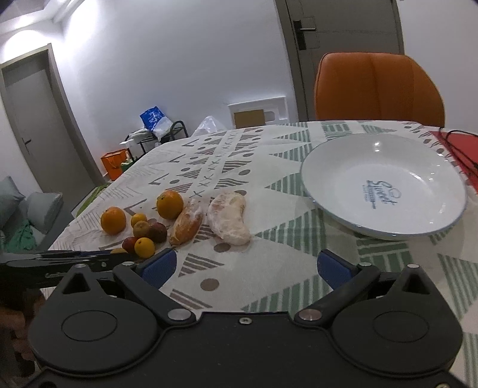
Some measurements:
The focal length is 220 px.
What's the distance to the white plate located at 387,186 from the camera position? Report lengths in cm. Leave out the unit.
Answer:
24.1
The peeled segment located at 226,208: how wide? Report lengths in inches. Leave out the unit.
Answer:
1.5
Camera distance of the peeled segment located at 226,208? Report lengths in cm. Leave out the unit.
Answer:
26.9
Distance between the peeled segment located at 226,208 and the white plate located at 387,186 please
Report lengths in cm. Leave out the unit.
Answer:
20.6
